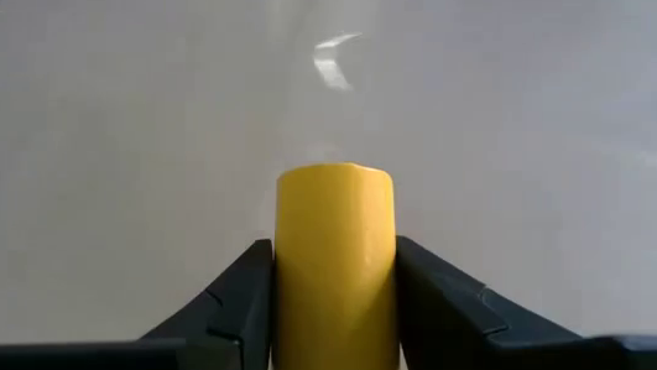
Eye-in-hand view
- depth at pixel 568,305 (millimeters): 144
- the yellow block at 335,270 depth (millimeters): 81
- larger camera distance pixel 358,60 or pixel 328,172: pixel 358,60
